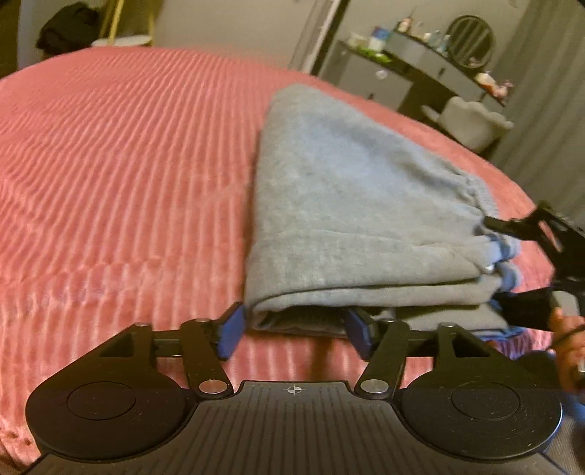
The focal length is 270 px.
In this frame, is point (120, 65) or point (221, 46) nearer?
point (120, 65)

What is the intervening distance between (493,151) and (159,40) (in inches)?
90.73

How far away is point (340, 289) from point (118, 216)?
0.508 ft

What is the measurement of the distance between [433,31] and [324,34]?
77.2 cm

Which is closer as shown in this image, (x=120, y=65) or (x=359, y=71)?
(x=120, y=65)

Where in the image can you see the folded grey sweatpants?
(350,205)

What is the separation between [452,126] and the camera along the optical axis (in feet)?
4.238

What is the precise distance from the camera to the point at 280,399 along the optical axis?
58mm

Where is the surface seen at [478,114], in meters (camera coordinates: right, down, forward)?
(1.007, -0.702, 1.143)

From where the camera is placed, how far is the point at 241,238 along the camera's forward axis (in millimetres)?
193

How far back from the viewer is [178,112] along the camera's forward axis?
0.265 m

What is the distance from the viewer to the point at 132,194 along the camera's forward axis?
179 mm

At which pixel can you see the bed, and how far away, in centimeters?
(120,175), 18.5 centimeters

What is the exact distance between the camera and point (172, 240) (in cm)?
17.0

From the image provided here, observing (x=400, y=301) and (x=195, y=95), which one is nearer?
(x=400, y=301)

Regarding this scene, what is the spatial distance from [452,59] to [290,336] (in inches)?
82.39

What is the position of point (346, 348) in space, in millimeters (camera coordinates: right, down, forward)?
(33, 70, 168)

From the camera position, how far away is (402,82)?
125.9cm

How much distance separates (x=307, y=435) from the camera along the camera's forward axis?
0.154 feet
